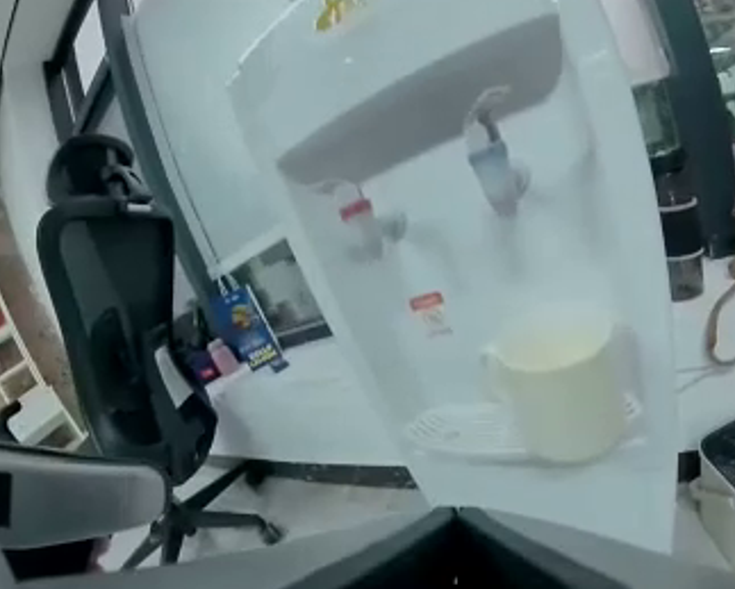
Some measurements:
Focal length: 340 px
Q1. depth from camera for the spot at pixel (x=180, y=526)
A1. 92.3 centimetres

Q2. the spot at pixel (x=476, y=292) further than 36 centimetres from cam
Answer yes or no.
A2. no

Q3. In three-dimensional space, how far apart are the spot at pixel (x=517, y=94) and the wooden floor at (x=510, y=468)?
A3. not in view

Q4. Give the pixel coordinates of the cream cup.
A4. (x=554, y=385)

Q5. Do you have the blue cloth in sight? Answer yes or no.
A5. no

